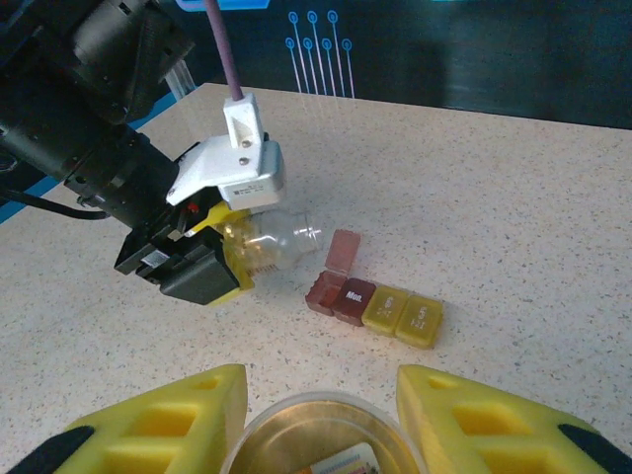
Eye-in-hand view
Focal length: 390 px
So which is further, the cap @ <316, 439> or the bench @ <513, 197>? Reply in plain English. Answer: Between the cap @ <316, 439> and the bench @ <513, 197>, the one lying at greater depth is the bench.
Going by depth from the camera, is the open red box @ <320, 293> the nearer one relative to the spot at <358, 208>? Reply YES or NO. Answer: YES
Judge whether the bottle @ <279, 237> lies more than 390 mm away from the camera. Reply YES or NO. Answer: NO
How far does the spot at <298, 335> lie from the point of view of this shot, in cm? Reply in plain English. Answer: The depth of the spot at <298, 335> is 35.1 cm.
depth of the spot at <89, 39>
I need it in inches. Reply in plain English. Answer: The distance from the camera to the spot at <89, 39> is 8.0 in.
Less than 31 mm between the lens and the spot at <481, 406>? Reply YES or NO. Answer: NO
